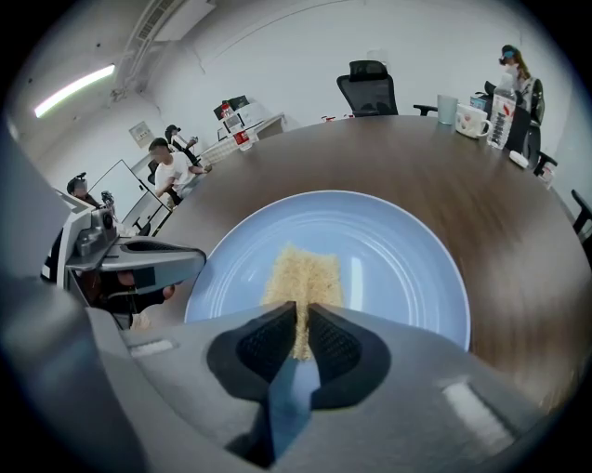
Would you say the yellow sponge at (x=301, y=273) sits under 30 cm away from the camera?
yep

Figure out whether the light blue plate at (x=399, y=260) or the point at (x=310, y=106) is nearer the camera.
light blue plate at (x=399, y=260)

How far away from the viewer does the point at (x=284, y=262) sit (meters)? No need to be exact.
0.13

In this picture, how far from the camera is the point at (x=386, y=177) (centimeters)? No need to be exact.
20

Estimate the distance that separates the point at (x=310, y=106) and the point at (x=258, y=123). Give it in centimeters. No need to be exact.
102

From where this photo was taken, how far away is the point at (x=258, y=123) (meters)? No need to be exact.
1.52

